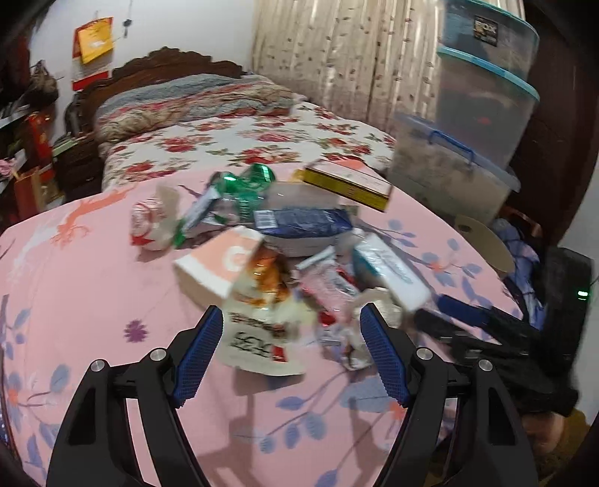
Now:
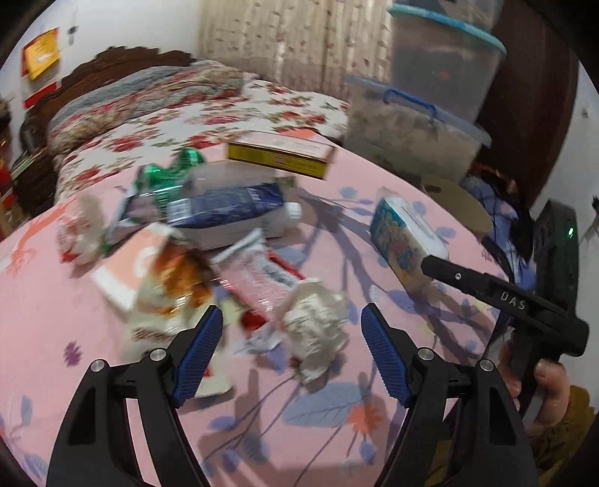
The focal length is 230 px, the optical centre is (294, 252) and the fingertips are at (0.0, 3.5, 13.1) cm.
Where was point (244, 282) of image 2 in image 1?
[318, 288]
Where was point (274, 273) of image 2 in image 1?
[341, 284]
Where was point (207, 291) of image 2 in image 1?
[285, 291]
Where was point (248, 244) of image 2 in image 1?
[323, 258]
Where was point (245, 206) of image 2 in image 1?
[322, 226]
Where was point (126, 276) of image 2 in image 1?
[217, 268]
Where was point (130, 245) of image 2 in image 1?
[216, 242]
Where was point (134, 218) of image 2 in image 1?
[218, 218]
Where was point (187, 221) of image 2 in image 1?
[275, 231]
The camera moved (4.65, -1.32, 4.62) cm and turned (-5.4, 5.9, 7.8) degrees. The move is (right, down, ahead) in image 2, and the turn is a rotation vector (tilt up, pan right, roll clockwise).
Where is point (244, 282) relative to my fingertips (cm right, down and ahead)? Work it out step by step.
Match in image 1: (318, 288)
Lens distortion: small
Corrected for the turn = (318, 288) rotated by (5.4, -5.9, -7.8) degrees = (297, 264)
Disparity in x = 297 − 244 = 53 px
Pixels from centre = 297 − 294 = 3 px
Depth = (focal length × move right − pixels from centre × move ahead) ÷ disparity = (230 × 4.65 − 3 × 4.62) ÷ 53 = (1069.5 − 13.86) ÷ 53 = 1055.64 ÷ 53 = 19.9 cm
Right of the camera = (x − centre x) × depth ÷ focal length = (244 − 294) × 19.9 ÷ 230 = -4.3 cm
Down from the camera = (y − centre y) × depth ÷ focal length = (282 − 252) × 19.9 ÷ 230 = 2.6 cm
From the fingertips = (right, down, depth) − fingertips = (-4.3, 2.6, 19.9) − (0.0, 3.5, 13.1) = (-4.3, -0.9, 6.8) cm
Between the fingers? no
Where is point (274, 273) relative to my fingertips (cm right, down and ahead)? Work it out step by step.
Match in image 1: (341, 284)
Lens distortion: small
Corrected for the turn = (341, 284) rotated by (5.4, -5.9, -7.8) degrees = (319, 257)
Disparity in x = 319 − 274 = 45 px
Pixels from centre = 319 − 294 = 25 px
Depth = (focal length × move right − pixels from centre × move ahead) ÷ disparity = (230 × 4.65 − 25 × 4.62) ÷ 45 = (1069.5 − 115.5) ÷ 45 = 954 ÷ 45 = 21.2 cm
Right of the camera = (x − centre x) × depth ÷ focal length = (274 − 294) × 21.2 ÷ 230 = -1.8 cm
Down from the camera = (y − centre y) × depth ÷ focal length = (273 − 252) × 21.2 ÷ 230 = 1.9 cm
From the fingertips = (right, down, depth) − fingertips = (-1.8, 1.9, 21.2) − (0.0, 3.5, 13.1) = (-1.8, -1.6, 8.1) cm
Between the fingers? no
